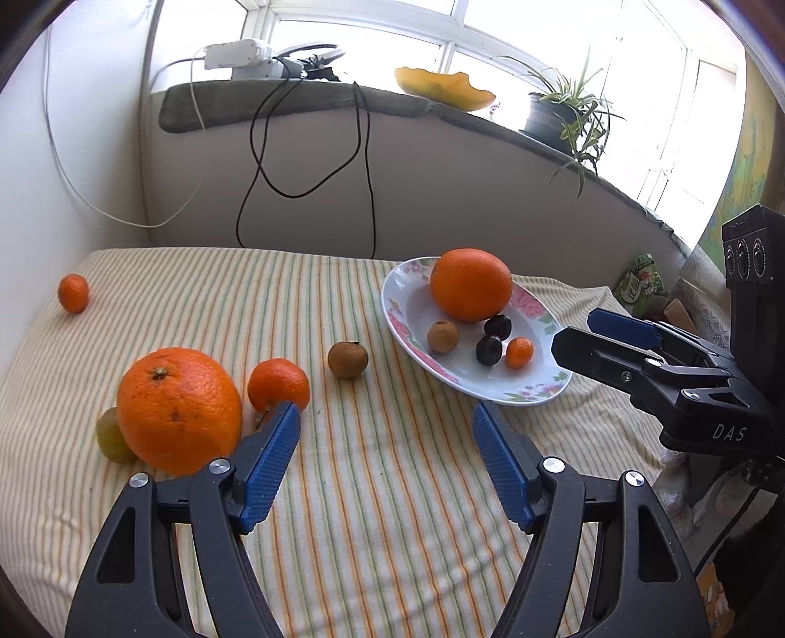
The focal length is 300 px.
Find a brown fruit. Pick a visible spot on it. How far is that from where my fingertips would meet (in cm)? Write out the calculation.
Where the fingertips would meet: pixel (386, 405), depth ≈ 13.1 cm
Brown fruit: pixel (347, 359), depth ≈ 19.4 cm
Ahead = object depth - fingertip depth = 19.4 - 13.1 = 6.3 cm
Right of the fingertips ≈ -2.6 cm
Down from the fingertips ≈ -1.3 cm
Distance = sqrt(ahead^2 + right^2 + down^2) = sqrt(6.3^2 + (-2.6)^2 + (-1.3)^2) = 6.9 cm
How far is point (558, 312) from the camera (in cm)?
33.5
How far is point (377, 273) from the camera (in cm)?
30.7
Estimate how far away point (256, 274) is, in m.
0.262
